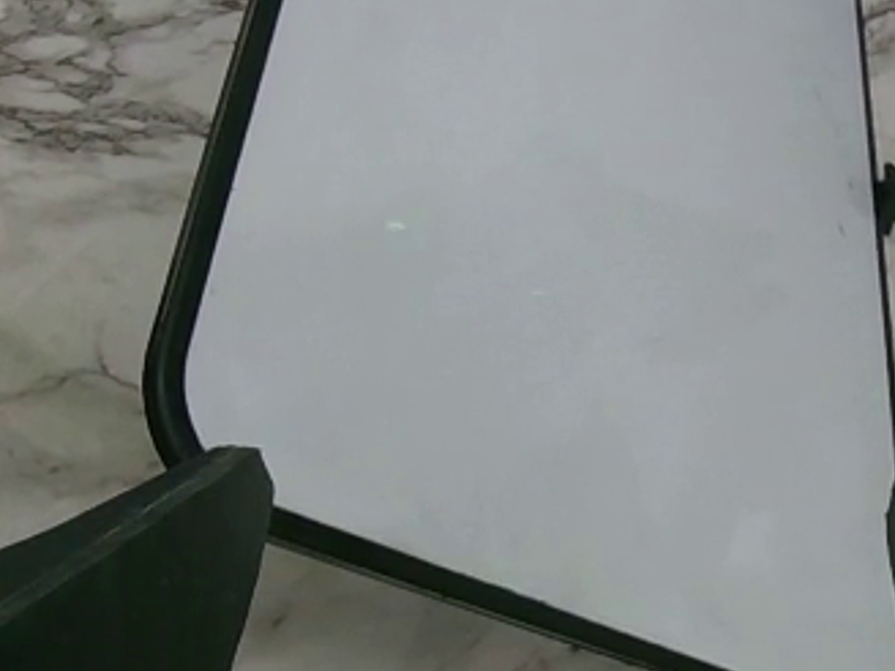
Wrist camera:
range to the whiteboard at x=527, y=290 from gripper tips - 120 mm
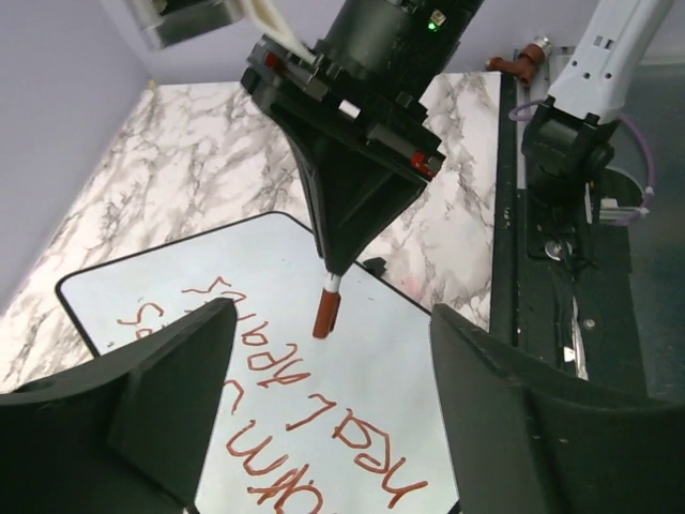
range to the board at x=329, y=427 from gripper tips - 220 mm
